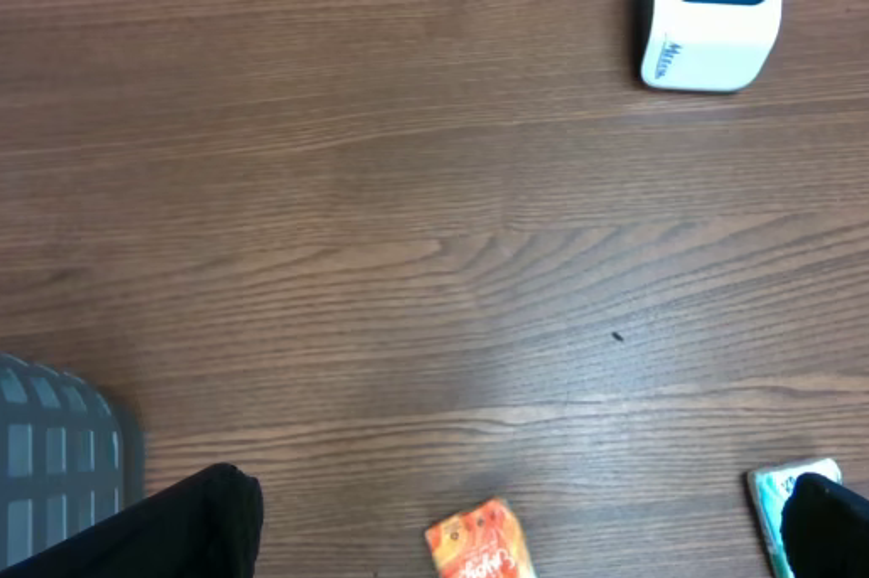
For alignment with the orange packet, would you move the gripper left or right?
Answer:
left
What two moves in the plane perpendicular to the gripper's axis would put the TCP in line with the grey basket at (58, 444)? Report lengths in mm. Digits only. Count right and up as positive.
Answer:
[-220, -103]
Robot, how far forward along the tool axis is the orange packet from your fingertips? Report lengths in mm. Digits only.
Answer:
158
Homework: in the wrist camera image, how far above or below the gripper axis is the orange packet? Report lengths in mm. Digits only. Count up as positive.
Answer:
-194
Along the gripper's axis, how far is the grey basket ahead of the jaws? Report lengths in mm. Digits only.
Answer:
133
